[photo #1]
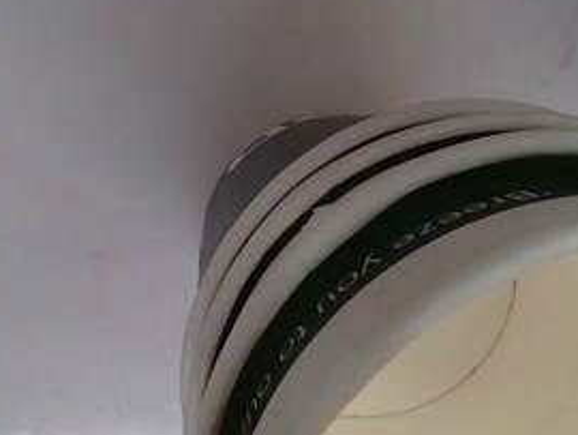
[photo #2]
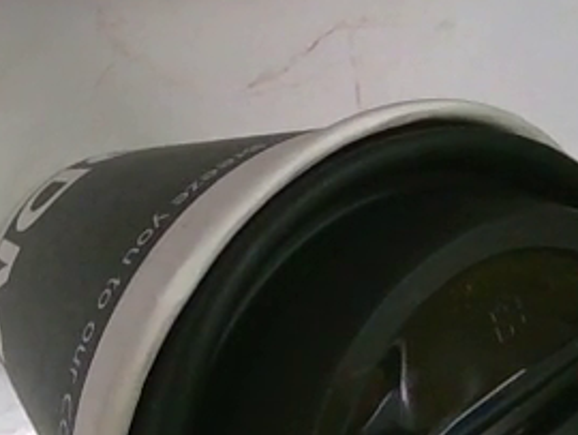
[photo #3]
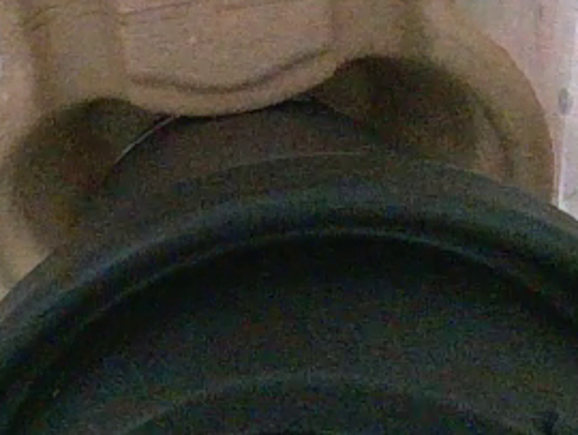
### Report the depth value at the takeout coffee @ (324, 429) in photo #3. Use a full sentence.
Measured from the camera, the takeout coffee @ (324, 429) in photo #3 is 0.070 meters away.

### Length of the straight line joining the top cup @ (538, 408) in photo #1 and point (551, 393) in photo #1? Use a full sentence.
A straight line from the top cup @ (538, 408) in photo #1 to point (551, 393) in photo #1 would be 0.003 meters long.

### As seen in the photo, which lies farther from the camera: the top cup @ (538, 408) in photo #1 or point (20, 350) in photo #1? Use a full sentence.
Of the top cup @ (538, 408) in photo #1 and point (20, 350) in photo #1, the one sitting further away is point (20, 350) in photo #1.

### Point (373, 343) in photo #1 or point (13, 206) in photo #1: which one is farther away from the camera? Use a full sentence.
Between point (13, 206) in photo #1 and point (373, 343) in photo #1, the one that lies farther from the camera is point (13, 206) in photo #1.

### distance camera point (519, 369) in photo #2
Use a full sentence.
The distance between the lens and point (519, 369) in photo #2 is 0.102 meters.

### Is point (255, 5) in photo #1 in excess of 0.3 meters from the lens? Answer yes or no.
no

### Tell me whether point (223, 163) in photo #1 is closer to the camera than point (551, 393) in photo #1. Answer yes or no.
no

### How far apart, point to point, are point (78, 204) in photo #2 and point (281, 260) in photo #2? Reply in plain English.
Straight-line distance, point (78, 204) in photo #2 to point (281, 260) in photo #2: 0.063 meters.

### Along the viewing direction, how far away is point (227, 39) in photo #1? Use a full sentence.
The camera sees point (227, 39) in photo #1 at a depth of 0.227 meters.

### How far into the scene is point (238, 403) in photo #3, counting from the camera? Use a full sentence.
Point (238, 403) in photo #3 sits 0.069 meters from the camera.

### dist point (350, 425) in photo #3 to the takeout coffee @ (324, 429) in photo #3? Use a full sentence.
The Euclidean distance from point (350, 425) in photo #3 to the takeout coffee @ (324, 429) in photo #3 measures 0.002 meters.

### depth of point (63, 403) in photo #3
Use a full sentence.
The camera is separated from point (63, 403) in photo #3 by 0.079 meters.

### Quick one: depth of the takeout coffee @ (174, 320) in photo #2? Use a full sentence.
Along the camera's viewing axis, the takeout coffee @ (174, 320) in photo #2 is 0.092 meters out.

